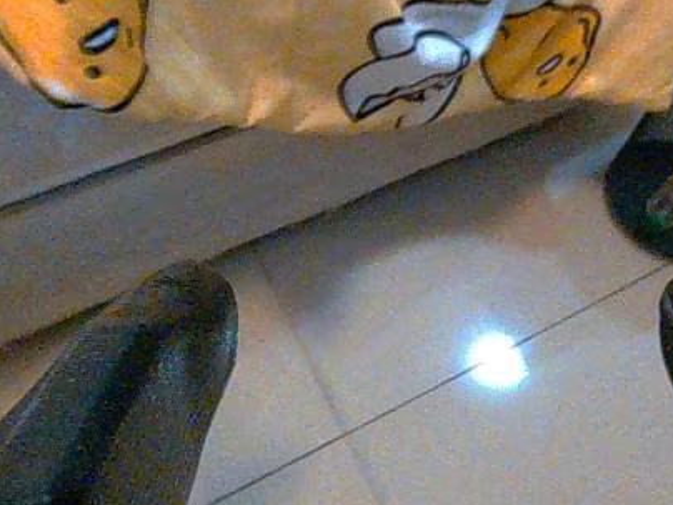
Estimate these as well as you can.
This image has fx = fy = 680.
<question>Depth to point (x=217, y=330), please.</question>
<answer>95 mm</answer>
<question>Find the depth of point (x=467, y=414).</question>
<answer>766 mm</answer>
<question>Point (x=423, y=177) is how far from the camera?</question>
<answer>881 mm</answer>
<question>What is the depth value of point (x=513, y=0)?</question>
<answer>590 mm</answer>
<question>1800 mm — is point (x=219, y=490) closer than that to the camera? True or false?</question>
<answer>True</answer>
<question>What's the spatial distance between point (x=482, y=272) and point (x=219, y=490)?</question>
<answer>394 mm</answer>
